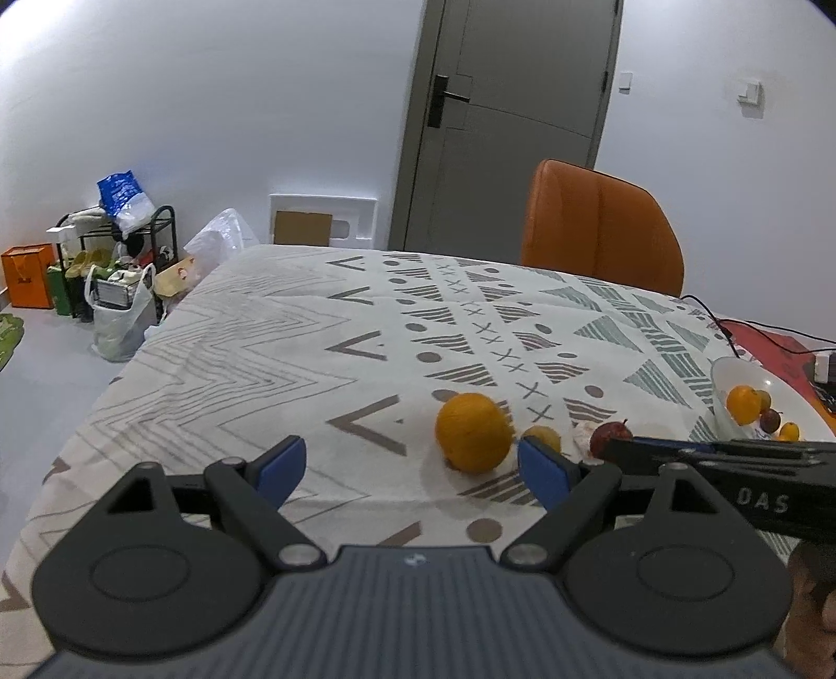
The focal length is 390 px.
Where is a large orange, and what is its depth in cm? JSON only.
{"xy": [473, 432], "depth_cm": 18.6}
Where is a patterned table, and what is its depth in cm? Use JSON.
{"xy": [235, 340], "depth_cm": 26.4}
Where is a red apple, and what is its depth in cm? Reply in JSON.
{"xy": [609, 436], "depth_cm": 17.5}
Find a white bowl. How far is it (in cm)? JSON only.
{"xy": [732, 374], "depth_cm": 28.5}
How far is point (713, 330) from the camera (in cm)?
44.2
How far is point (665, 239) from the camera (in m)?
0.737
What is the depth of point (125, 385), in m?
0.202
